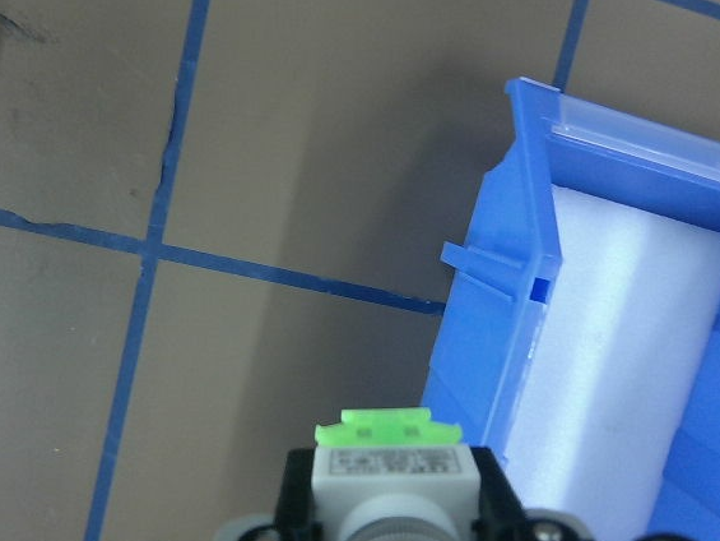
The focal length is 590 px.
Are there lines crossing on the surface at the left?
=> Yes, two lines cross there.
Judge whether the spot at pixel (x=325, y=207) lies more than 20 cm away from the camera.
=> yes
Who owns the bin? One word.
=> Unknown
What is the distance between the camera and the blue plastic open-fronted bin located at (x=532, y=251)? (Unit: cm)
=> ~27.1 cm
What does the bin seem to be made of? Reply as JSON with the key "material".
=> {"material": "plastic"}
